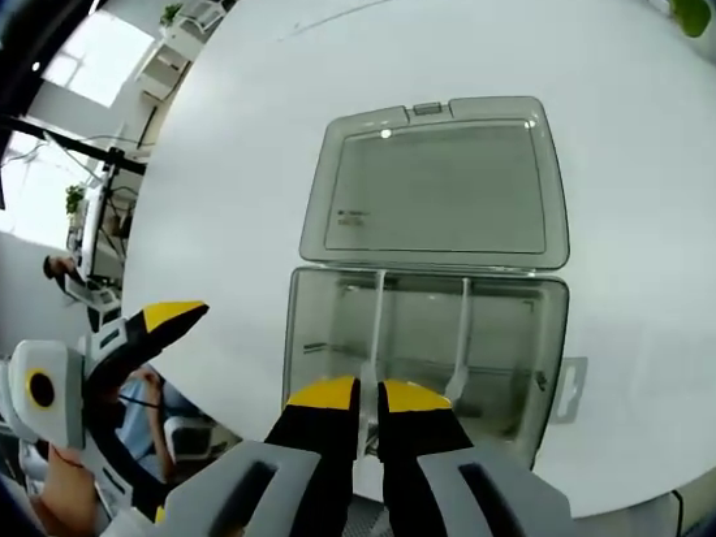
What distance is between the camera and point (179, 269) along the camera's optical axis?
33.9cm

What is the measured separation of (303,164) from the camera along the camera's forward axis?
0.245 metres

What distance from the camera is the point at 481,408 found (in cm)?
14.9

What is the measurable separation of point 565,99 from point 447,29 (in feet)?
0.480

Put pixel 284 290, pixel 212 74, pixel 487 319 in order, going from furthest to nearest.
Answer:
pixel 212 74, pixel 284 290, pixel 487 319

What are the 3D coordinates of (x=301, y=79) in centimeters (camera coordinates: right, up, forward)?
(-7.2, 22.8, 27.3)

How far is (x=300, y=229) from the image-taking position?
23.5 cm

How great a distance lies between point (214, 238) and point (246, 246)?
69mm

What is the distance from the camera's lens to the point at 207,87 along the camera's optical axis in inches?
16.70

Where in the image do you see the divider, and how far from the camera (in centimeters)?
[375, 329], 18.9 centimeters

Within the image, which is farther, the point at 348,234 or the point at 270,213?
the point at 270,213

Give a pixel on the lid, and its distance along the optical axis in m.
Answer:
[434,186], 0.160 m

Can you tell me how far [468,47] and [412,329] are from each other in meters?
0.256

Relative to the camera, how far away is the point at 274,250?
24.7 centimetres

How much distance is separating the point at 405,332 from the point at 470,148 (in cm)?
12.9

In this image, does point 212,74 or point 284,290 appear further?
point 212,74

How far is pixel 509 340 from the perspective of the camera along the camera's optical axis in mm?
148

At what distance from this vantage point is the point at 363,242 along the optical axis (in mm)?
171

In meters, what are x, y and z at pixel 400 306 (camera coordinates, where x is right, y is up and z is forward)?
(0.029, -0.026, 0.185)
